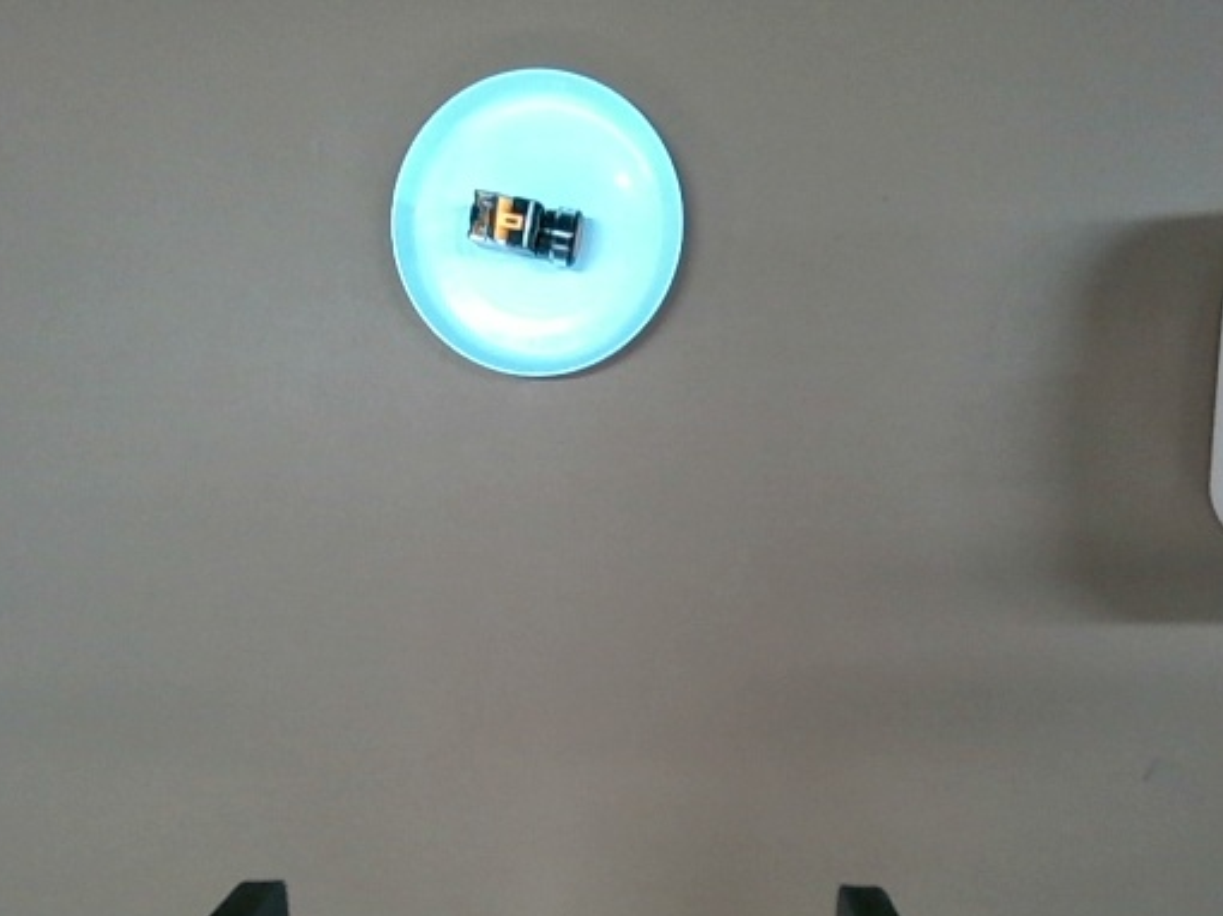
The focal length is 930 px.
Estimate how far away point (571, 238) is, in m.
0.576
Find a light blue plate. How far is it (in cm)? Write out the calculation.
Pixel: (552, 137)
Opposite edges: (537, 70), (537, 375)
Size in pixels = 375 - 70 = 305 px
Real size ≈ 18.5 cm
Distance from the camera = focal length * real size / size in pixels = 930 * 18.5 / 305 = 56.4 cm
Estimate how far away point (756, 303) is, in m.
0.600
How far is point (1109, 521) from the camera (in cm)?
60.7
